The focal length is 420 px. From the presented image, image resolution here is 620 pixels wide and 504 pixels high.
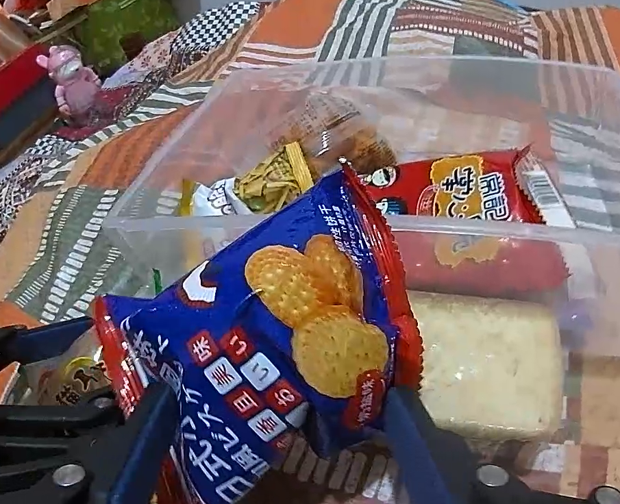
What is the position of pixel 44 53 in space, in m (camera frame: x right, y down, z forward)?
(-0.678, -0.545, 0.863)

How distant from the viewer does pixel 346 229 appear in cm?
11.4

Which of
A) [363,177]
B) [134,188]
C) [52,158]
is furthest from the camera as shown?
[52,158]

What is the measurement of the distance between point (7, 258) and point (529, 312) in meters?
0.433

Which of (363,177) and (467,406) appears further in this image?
(363,177)

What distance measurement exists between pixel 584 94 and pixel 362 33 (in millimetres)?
386

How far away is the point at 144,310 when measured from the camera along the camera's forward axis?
115 millimetres

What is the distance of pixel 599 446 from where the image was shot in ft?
0.406

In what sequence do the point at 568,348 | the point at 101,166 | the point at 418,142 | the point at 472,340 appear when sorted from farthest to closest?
1. the point at 101,166
2. the point at 418,142
3. the point at 568,348
4. the point at 472,340

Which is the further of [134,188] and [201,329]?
[134,188]

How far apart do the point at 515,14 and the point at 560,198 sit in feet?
1.800

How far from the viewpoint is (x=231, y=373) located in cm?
10.7

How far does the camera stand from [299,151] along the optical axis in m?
0.232

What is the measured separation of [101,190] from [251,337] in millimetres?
282

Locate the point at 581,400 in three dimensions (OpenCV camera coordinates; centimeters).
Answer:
(11.5, 5.8, 14.2)

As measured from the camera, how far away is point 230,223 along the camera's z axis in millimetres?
154

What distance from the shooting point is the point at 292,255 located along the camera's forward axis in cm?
11.1

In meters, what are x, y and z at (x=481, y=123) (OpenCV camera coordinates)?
(0.111, -0.084, 0.249)

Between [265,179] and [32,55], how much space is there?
3.390 feet

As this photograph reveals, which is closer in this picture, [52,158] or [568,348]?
[568,348]

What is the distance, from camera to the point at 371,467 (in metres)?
0.141

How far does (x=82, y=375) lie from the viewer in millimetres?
165

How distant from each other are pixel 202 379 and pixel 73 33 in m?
1.661
